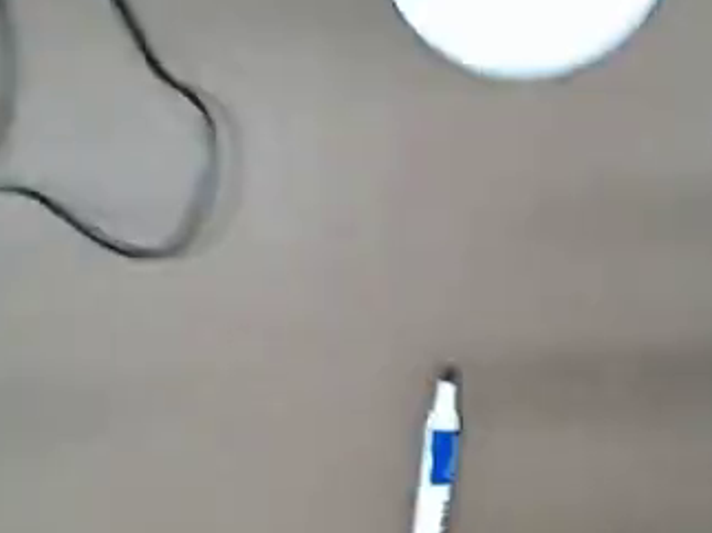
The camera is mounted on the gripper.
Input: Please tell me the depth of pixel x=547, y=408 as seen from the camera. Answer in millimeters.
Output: Around 430 mm.
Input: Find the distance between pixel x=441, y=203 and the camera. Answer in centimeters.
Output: Maybe 42.9 cm.
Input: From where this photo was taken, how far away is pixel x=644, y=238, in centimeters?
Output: The depth is 41.7 cm.
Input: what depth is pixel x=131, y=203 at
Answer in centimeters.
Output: Somewhere near 45.0 cm.
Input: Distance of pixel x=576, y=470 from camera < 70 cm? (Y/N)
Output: Y
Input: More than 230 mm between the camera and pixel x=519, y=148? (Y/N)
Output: Y
